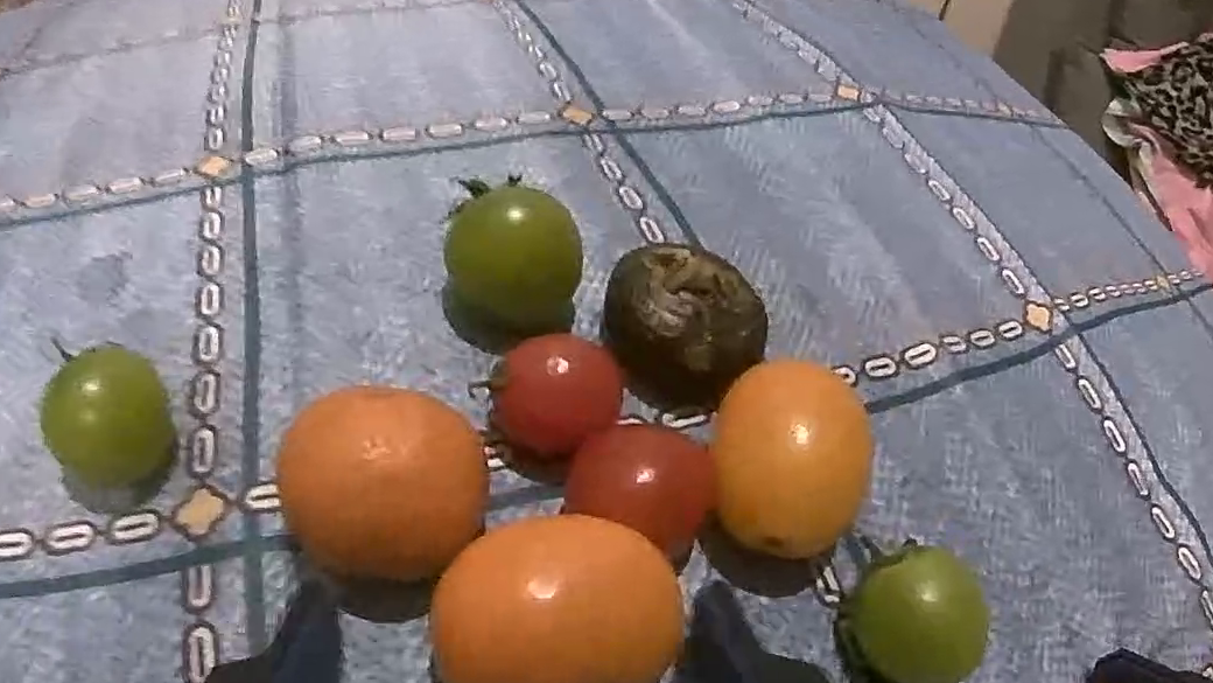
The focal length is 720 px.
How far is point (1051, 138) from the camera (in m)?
0.283
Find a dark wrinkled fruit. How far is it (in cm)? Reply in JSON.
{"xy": [681, 319], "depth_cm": 15.8}
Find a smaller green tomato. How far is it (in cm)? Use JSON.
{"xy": [105, 418], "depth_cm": 12.8}
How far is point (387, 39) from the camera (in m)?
0.273
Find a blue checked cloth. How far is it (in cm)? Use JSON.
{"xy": [209, 166], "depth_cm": 21.2}
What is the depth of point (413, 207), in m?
0.204
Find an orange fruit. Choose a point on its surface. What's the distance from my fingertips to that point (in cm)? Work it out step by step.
Where the fingertips would meet: pixel (508, 607), depth ≈ 13.1 cm
Orange fruit: pixel (384, 481), depth ≈ 11.6 cm
Forward = object depth − fingertip depth = 11.6 − 13.1 = -1.5 cm
Right of the fingertips ≈ -2.0 cm
Down from the fingertips ≈ -2.5 cm
Straight-line distance = √(forward² + right² + down²) = √((-1.5)² + (-2.0)² + (-2.5)²) = 3.5 cm
